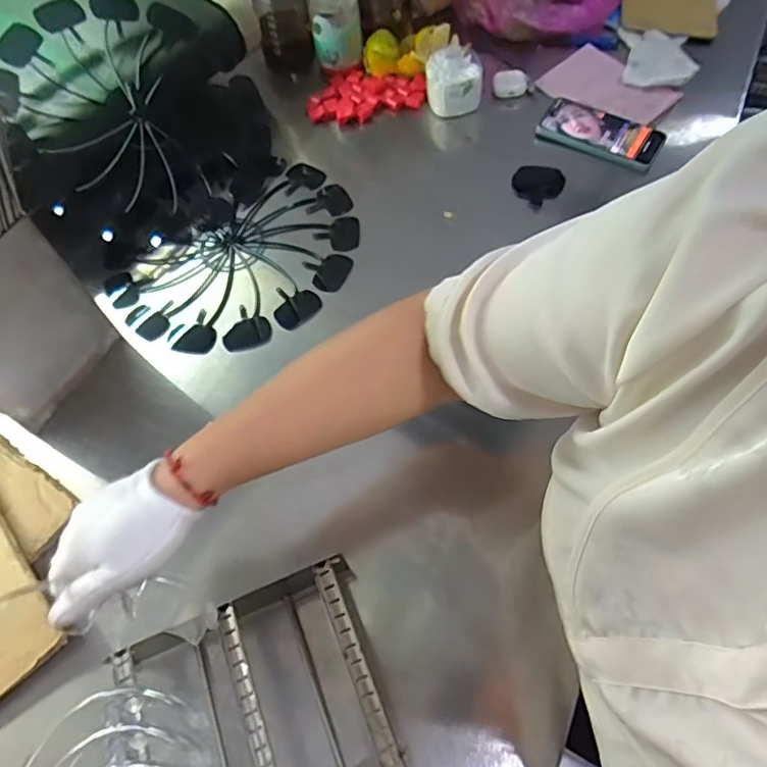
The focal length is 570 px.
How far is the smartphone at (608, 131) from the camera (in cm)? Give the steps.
Edge pixels: (542, 115), (657, 153)
Physical size across the view: about 16.8 cm
Size in the image = sqrt((657 - 542)^2 + (153 - 115)^2) = 121 px
Depth = focal length * physical size / size in the image = 570 * 16.8 / 121 = 79.1 cm
